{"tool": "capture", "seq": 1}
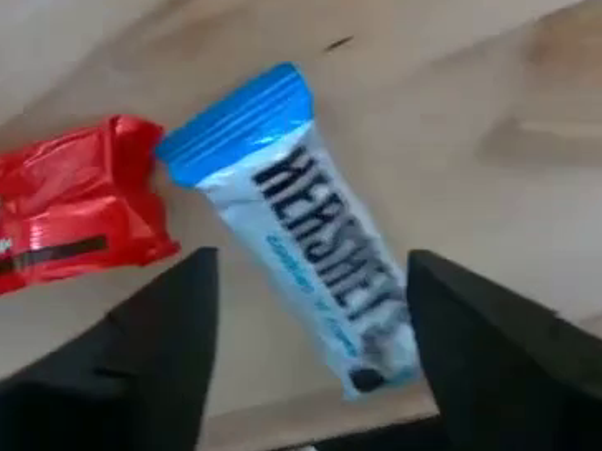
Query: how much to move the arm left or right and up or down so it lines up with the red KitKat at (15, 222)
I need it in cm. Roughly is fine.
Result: left 7 centimeters; up 1 centimeter
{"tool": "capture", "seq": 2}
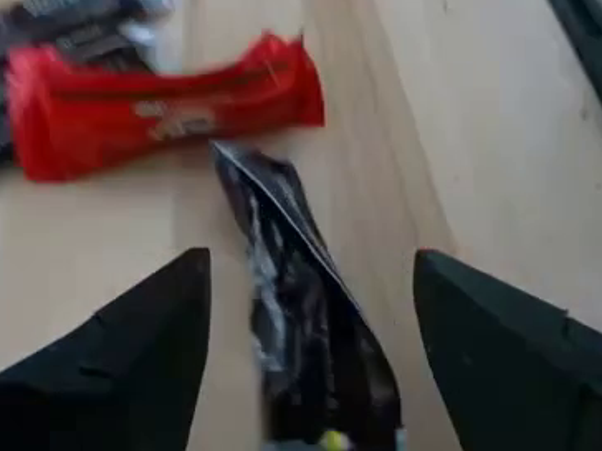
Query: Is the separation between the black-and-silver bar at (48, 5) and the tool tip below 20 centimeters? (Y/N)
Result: Y
